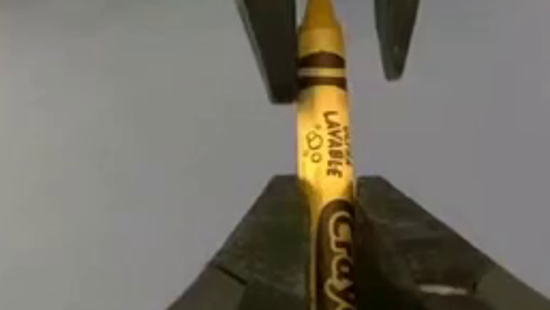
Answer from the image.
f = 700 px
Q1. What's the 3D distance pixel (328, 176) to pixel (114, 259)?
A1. I get 0.13 m.

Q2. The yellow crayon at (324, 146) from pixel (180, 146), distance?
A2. Best guess: 0.14 m.

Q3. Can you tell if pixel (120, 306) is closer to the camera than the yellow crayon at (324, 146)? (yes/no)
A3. no

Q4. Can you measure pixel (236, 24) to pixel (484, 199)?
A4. My estimate is 0.13 m.

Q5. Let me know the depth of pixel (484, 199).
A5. I'd say 0.20 m.

